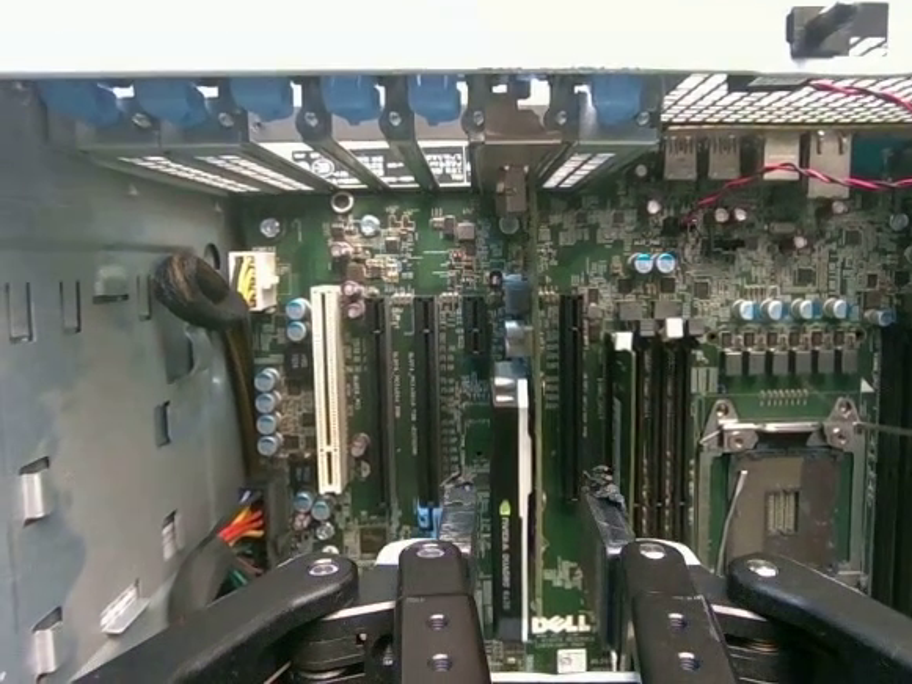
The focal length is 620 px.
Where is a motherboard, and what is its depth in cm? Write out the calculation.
Pixel: (650, 347)
Edge pixels: (263, 457), (879, 364)
Span in the image = √((879 − 263)² + (457 − 364)²) = 623 px
True span ≈ 27.4 cm
Depth = focal length × true span ÷ span in the image = 620 × 27.4 ÷ 623 = 27.3 cm
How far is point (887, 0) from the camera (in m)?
0.113
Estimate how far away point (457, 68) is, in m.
0.111
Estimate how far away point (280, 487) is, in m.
0.257
